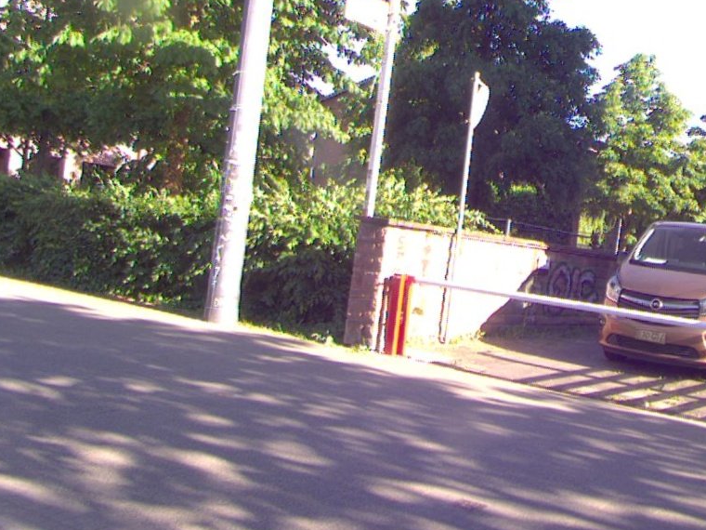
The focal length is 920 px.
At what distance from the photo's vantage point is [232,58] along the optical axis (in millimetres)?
14695

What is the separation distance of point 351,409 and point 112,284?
7.95 m

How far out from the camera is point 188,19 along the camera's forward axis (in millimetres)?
17090

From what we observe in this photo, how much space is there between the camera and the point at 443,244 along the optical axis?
1205 cm

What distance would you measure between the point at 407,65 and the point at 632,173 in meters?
11.5

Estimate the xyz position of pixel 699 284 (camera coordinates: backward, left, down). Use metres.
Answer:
(-10.97, -4.34, 0.24)

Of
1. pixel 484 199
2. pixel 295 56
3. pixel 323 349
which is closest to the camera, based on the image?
pixel 323 349

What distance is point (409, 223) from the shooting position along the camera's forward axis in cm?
1138

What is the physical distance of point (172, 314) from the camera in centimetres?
1316

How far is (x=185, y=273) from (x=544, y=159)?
1174 centimetres

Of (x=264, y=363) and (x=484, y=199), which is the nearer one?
(x=264, y=363)

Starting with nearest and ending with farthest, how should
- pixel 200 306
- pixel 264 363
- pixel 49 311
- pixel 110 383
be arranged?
pixel 110 383 → pixel 264 363 → pixel 49 311 → pixel 200 306

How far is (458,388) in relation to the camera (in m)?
9.44

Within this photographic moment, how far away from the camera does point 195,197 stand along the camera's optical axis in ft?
47.2

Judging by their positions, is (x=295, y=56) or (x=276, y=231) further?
(x=295, y=56)

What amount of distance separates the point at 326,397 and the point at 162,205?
287 inches

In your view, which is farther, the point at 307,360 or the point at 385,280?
the point at 385,280

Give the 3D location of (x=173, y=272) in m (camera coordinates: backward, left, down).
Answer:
(-14.11, 2.53, 0.11)

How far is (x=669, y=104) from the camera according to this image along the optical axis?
32728mm

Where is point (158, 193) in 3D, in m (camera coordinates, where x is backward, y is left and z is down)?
(-15.21, 2.95, -1.07)

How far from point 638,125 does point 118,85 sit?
22.9 metres

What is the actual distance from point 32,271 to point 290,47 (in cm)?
540

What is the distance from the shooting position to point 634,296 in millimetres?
11197
